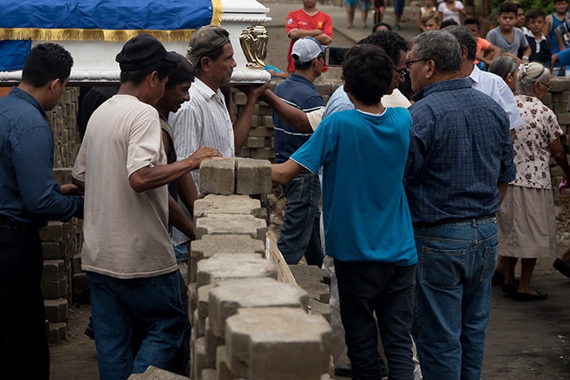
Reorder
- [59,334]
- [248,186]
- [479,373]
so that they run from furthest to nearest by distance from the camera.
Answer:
[59,334]
[479,373]
[248,186]

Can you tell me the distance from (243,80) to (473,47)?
140 cm

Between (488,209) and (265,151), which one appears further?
(265,151)

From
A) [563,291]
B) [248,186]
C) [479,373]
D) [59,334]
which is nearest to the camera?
[248,186]

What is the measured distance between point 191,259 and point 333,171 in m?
0.89

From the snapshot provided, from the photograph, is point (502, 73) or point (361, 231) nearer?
point (361, 231)

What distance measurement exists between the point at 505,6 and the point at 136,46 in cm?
698

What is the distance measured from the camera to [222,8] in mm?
6104

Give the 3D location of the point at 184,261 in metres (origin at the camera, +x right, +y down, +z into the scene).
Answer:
(-0.52, 0.37, 5.40)

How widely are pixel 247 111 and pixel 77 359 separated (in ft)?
6.26

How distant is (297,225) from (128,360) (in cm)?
220

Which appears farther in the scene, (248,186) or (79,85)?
(79,85)

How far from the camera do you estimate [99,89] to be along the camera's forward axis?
710 cm

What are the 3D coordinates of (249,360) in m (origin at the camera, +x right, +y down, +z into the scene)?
(-0.08, 0.40, 2.46)

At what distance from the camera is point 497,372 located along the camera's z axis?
254 inches

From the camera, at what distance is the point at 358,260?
15.4 feet

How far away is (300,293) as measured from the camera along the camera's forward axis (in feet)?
9.82

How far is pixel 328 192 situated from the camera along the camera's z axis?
4779mm

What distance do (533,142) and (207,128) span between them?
3142mm

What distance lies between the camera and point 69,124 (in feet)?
31.1

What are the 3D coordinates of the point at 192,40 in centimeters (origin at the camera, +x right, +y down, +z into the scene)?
(-49, -80, 549)

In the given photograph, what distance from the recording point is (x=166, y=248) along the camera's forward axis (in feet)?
15.4

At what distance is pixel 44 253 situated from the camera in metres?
6.75
